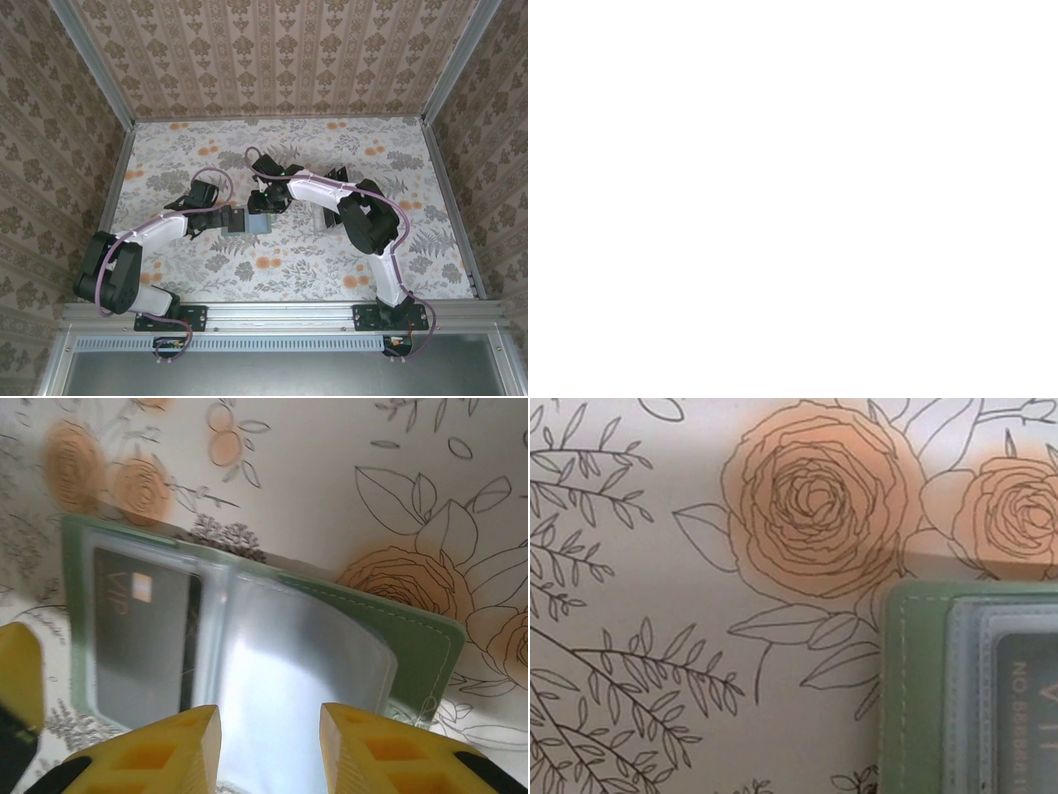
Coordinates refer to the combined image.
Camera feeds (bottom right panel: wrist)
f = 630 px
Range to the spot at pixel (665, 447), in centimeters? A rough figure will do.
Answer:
12 centimeters
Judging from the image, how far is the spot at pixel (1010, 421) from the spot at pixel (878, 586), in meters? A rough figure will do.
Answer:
0.04 meters
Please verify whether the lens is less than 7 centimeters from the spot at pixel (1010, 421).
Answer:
No
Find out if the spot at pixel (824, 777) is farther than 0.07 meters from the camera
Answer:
Yes
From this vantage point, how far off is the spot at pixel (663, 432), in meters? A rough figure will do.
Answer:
0.12 meters
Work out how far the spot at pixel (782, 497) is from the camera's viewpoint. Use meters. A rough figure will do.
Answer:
0.12 meters
